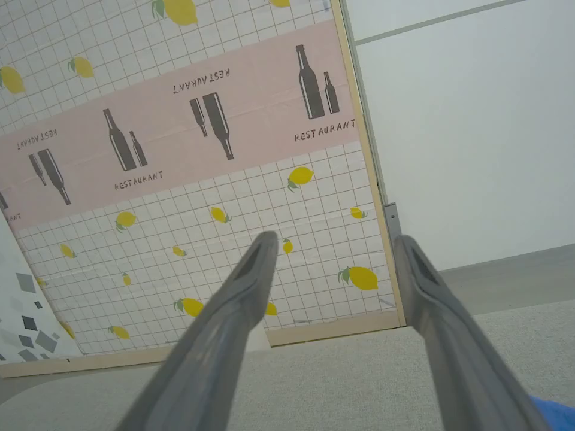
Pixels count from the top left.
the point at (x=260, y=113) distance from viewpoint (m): 0.848
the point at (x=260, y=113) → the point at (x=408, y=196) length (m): 0.555
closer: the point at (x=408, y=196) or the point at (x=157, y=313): point at (x=408, y=196)
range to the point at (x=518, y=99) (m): 0.826
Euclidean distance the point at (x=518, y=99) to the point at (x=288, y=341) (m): 1.093
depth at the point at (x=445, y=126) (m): 0.892
